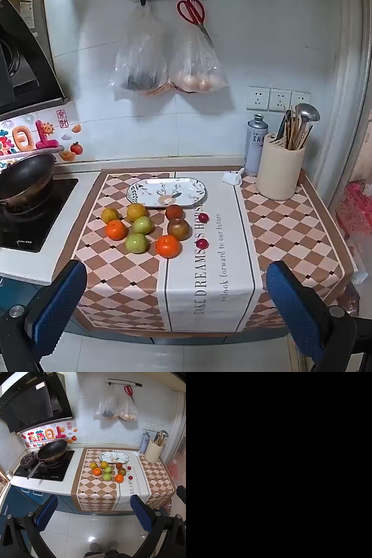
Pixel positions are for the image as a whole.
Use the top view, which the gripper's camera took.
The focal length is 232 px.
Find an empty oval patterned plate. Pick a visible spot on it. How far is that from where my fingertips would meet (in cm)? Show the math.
Where the fingertips would meet: pixel (177, 261), depth ≈ 12.9 cm
Empty oval patterned plate: pixel (168, 191), depth ≈ 84.8 cm
Forward = object depth - fingertip depth = 84.8 - 12.9 = 71.9 cm
Right of the fingertips ≈ -2.7 cm
Down from the fingertips ≈ -6.0 cm
Distance = sqrt(forward^2 + right^2 + down^2) = sqrt(71.9^2 + (-2.7)^2 + (-6.0)^2) = 72.2 cm
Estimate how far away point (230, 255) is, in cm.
61.9
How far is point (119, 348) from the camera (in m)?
1.05
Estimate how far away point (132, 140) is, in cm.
92.1
